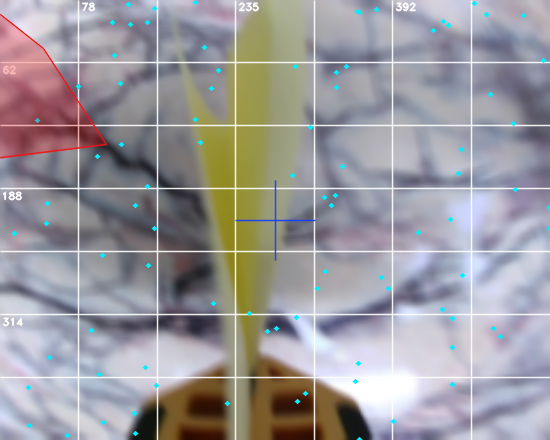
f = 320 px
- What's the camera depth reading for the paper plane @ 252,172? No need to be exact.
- roughly 17 centimetres
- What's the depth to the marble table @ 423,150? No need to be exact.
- roughly 17 centimetres
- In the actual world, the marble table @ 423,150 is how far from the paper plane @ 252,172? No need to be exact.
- roughly 10 centimetres
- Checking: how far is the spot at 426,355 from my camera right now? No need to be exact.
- roughly 16 centimetres
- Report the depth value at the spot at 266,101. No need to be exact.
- roughly 17 centimetres
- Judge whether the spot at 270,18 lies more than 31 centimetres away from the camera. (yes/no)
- no
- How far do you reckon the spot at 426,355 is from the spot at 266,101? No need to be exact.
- roughly 18 centimetres
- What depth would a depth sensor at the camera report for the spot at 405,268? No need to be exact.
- roughly 16 centimetres
